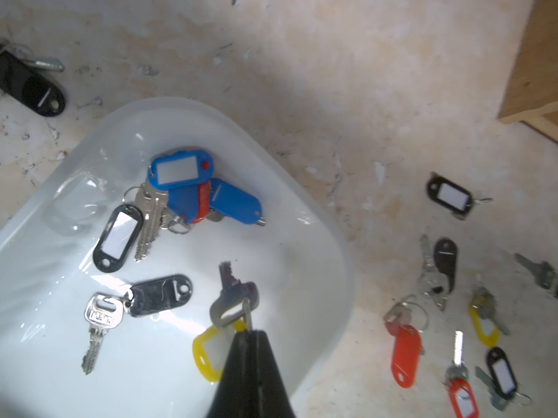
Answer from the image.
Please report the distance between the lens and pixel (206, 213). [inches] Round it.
From where the picture was taken, pixel (206, 213) is about 6 in away.
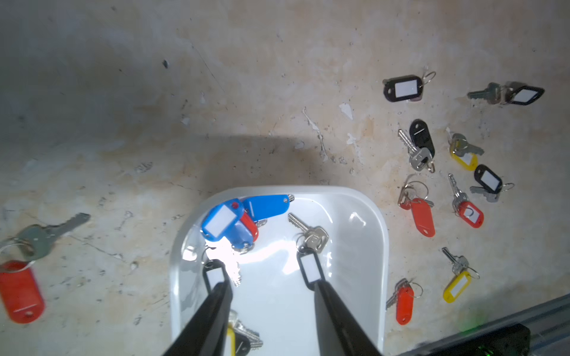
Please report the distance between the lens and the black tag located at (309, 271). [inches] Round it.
From where the picture was taken, the black tag located at (309, 271) is about 8 in away.
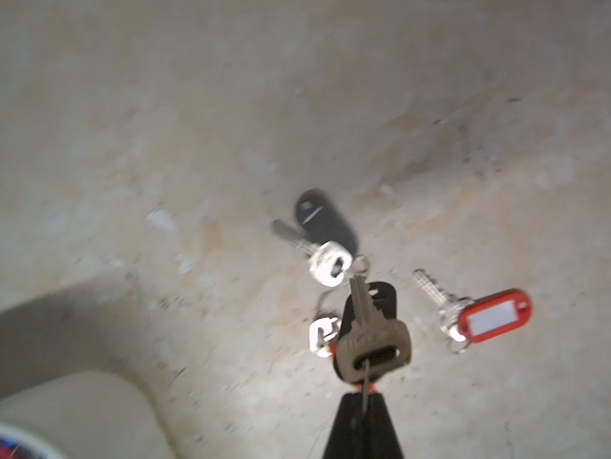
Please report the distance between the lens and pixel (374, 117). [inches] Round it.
From where the picture was taken, pixel (374, 117) is about 7 in away.
